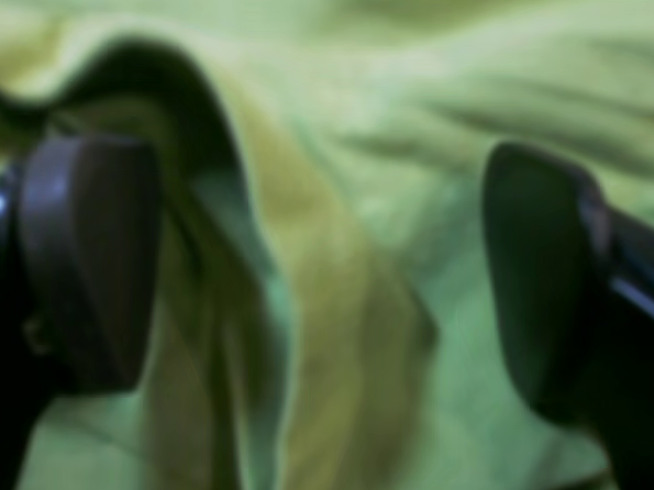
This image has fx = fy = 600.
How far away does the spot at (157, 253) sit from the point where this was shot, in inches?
3.8 inches.
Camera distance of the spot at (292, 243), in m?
0.090 metres.
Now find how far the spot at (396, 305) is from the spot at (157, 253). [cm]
3.9 centimetres.
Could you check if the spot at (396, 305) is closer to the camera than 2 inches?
No.
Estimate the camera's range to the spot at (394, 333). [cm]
9.5 centimetres.
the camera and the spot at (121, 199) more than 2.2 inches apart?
Yes.
